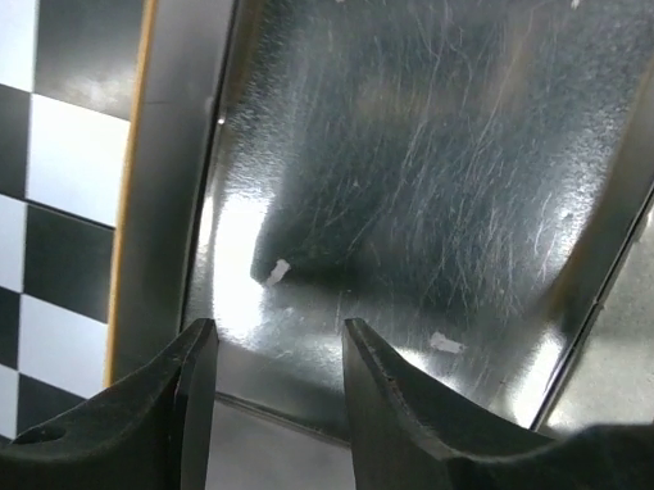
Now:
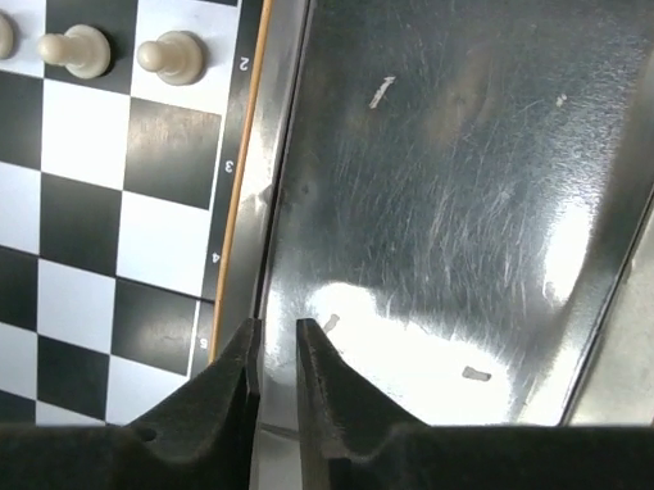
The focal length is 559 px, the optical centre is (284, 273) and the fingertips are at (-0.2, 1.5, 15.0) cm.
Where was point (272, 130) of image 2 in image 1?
[210, 22]
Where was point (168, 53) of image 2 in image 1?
out of view
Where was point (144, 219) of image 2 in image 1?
[58, 131]
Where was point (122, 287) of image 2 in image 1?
[34, 214]
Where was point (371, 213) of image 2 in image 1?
[331, 138]
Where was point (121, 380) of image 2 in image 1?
[33, 323]
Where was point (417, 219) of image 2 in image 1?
[387, 149]
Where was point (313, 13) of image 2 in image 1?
out of view
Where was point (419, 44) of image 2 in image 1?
out of view
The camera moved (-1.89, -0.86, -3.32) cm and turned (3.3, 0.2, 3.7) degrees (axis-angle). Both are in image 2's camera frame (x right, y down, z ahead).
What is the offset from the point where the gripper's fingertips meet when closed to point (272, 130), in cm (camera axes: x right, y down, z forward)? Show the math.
Match in image 1: (210, 22)
Lens distortion: small
With the camera's turn undone = (210, 22) rotated by (-3.3, -0.2, -3.7) degrees = (195, 65)
Parallax in x = 195 − 272 = -77 px
Pixels from centre = 195 − 284 = -89 px
Depth = (focal length × move right − pixels from centre × move ahead) / parallax = (559 × (-1.89) − (-89) × (-3.32)) / (-77) = (-1056.51 − 295.48) / (-77) = -1351.99 / (-77) = 17.6 cm
Right of the camera = (x − centre x) × depth / focal length = (272 − 284) × 17.6 / 559 = -0.4 cm
Down from the camera = (y − centre y) × depth / focal length = (130 − 273) × 17.6 / 559 = -4.5 cm
From the fingertips = (right, down, depth) − fingertips = (-0.4, -4.5, 17.6) − (-0.2, 1.5, 15.0) = (-0.2, -6.0, 2.6) cm
Between the fingers? no
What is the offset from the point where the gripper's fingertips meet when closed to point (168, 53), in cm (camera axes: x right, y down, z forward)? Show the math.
Match in image 1: out of view, so can't triangulate
Depth ≈ 15.6 cm
Right of the camera = (x − centre x) × depth / focal length = (168 − 284) × 15.6 / 559 = -3.2 cm
Down from the camera = (y − centre y) × depth / focal length = (53 − 273) × 15.6 / 559 = -6.1 cm
From the fingertips = (right, down, depth) − fingertips = (-3.2, -6.1, 15.6) − (-0.2, 1.5, 15.0) = (-3.0, -7.6, 0.6) cm
Between the fingers? no
